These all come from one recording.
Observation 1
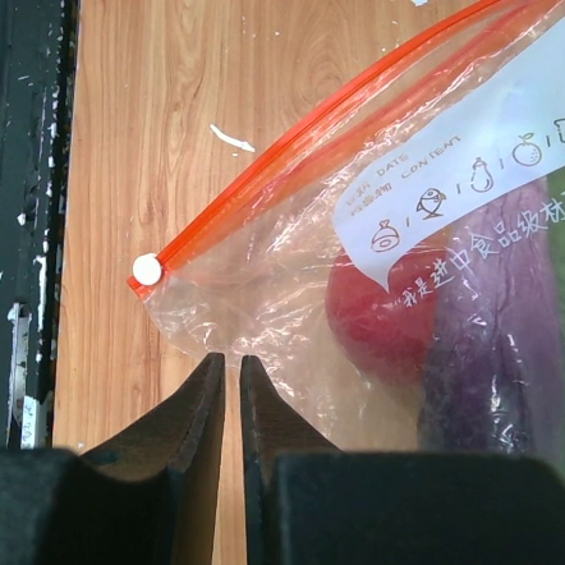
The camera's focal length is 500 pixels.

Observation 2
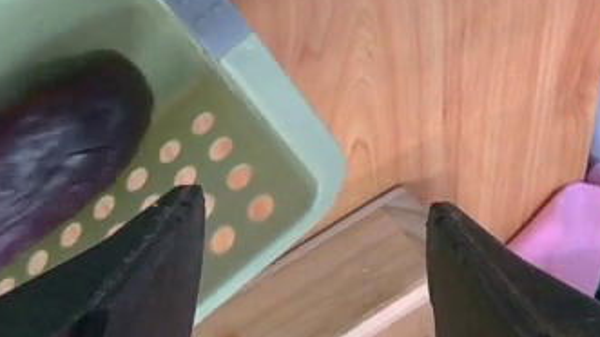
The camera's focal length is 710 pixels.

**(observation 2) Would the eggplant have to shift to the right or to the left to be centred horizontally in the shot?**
right

